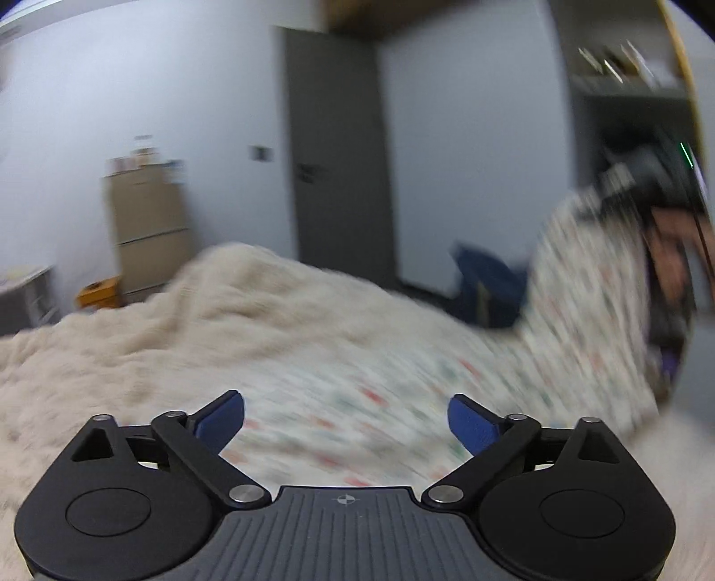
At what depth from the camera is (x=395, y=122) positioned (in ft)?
7.495

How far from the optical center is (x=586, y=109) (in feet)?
2.664

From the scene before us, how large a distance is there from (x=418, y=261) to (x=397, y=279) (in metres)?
0.243

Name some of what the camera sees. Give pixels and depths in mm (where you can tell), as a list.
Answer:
- tan cabinet (148, 232): 1365 mm
- grey door (340, 156): 2181 mm
- fluffy cream bed cover (224, 322): 542 mm
- shelf (626, 89)

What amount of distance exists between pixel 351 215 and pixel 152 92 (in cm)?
164.0

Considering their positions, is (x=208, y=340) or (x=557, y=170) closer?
(x=208, y=340)

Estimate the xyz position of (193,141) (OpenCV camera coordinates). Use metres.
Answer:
(-0.937, -1.074, 1.683)

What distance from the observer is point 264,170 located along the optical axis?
77.13 inches

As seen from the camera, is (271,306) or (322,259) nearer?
(271,306)

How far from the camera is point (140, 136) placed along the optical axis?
4.926 ft

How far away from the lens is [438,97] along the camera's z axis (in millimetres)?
1883

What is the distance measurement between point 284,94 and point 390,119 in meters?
0.865

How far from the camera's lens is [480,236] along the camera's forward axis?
1.986m

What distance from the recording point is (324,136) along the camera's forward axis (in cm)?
208.2

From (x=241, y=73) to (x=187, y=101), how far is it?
39.3 cm

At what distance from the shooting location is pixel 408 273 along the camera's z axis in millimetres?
2685

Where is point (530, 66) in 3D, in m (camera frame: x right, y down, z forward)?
(0.995, -1.384, 1.259)

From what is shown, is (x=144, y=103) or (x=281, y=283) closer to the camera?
(x=281, y=283)
